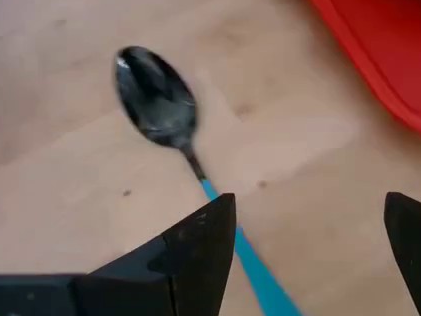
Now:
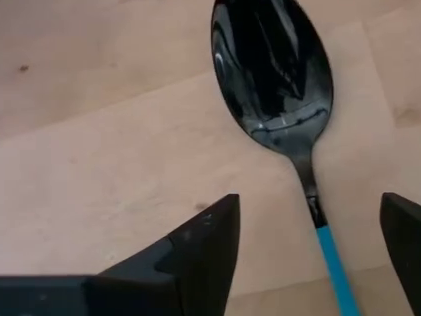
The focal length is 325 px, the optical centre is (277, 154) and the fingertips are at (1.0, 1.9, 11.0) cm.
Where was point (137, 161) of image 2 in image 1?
[75, 175]
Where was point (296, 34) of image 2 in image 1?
[163, 75]
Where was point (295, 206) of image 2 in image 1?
[187, 179]
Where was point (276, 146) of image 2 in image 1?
[168, 142]
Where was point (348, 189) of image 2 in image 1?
[217, 157]
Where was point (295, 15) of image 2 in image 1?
[161, 64]
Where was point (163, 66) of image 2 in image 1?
[82, 111]
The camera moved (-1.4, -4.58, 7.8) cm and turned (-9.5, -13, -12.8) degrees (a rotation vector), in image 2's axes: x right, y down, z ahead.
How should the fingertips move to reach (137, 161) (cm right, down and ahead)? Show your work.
In image 1: (75, 175)
Lens distortion: small
Corrected for the turn = (75, 175) rotated by (9.5, 13, 12.8) degrees = (170, 88)
Shift in y = 88 - 161 = -73 px
Pixels from centre = 88 - 154 = -66 px
Depth = (focal length * move down - pixels from centre * move ahead) / shift = (325 * (-4.58) - (-66) * 7.8) / (-73) = (-1488.5 - (-514.8)) / (-73) = -973.7 / (-73) = 13.3 cm
Right of the camera = (x - centre x) * depth / focal length = (137 - 277) * 13.3 / 325 = -5.7 cm
Down from the camera = (y - centre y) * depth / focal length = (161 - 154) * 13.3 / 325 = 0.3 cm
From the fingertips = (right, down, depth) - fingertips = (-5.7, 0.3, 13.3) - (1.0, 1.9, 11.0) = (-6.7, -1.6, 2.3) cm
Between the fingers? no
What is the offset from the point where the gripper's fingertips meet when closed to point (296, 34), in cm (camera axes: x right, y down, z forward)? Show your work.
In image 1: (163, 75)
Lens distortion: small
Corrected for the turn = (163, 75) rotated by (9.5, 13, 12.8) degrees = (262, 4)
Shift in x = 262 - 296 = -34 px
Pixels from centre = 262 - 277 = -15 px
Depth = (focal length * move right - pixels from centre * move ahead) / shift = (325 * (-1.4) - (-15) * 7.8) / (-34) = (-455 - (-117)) / (-34) = -338 / (-34) = 9.9 cm
Right of the camera = (x - centre x) * depth / focal length = (296 - 277) * 9.9 / 325 = 0.6 cm
Down from the camera = (y - centre y) * depth / focal length = (34 - 154) * 9.9 / 325 = -3.7 cm
From the fingertips = (right, down, depth) - fingertips = (0.6, -3.7, 9.9) - (1.0, 1.9, 11.0) = (-0.4, -5.6, -1.1) cm
Between the fingers? no
